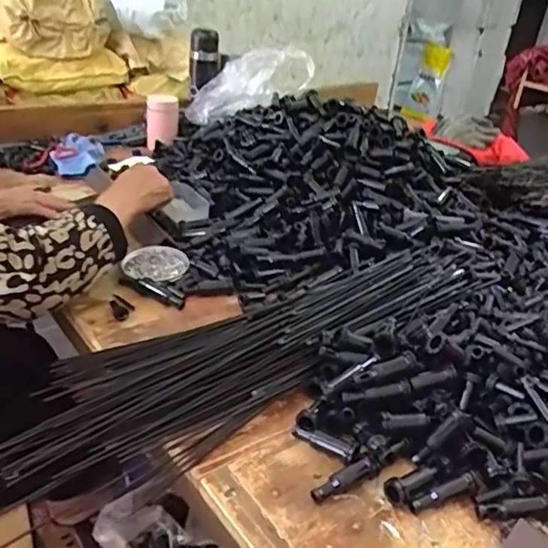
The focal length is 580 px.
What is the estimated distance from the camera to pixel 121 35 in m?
2.121

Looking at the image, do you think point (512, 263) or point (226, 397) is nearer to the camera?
point (226, 397)

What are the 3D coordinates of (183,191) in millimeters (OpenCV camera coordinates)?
(-151, -138, 968)

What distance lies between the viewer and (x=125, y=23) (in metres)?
2.090

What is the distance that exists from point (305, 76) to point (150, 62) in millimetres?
1213

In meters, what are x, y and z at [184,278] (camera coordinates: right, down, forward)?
(-0.122, 0.006, 0.793)

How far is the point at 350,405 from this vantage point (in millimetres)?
566

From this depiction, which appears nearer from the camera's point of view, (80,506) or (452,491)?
(452,491)

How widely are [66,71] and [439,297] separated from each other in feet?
6.105

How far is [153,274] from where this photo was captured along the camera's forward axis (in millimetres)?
803

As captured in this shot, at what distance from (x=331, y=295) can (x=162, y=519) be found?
24.34 inches

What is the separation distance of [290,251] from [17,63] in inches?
66.03

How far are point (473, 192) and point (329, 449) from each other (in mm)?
627

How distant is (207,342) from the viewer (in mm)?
648

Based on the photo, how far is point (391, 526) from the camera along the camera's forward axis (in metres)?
0.489

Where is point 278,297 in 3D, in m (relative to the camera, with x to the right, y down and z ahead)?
(0.006, 0.032, 0.783)

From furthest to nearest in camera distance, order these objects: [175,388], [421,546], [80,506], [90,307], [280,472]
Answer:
[80,506] → [90,307] → [175,388] → [280,472] → [421,546]

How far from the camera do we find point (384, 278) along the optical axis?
72.4 cm

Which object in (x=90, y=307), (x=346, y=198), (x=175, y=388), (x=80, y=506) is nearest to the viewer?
(x=175, y=388)

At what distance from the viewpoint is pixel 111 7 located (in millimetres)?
2087

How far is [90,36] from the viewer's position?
2161 mm

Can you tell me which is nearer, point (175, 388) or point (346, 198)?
point (175, 388)

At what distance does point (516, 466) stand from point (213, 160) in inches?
29.23
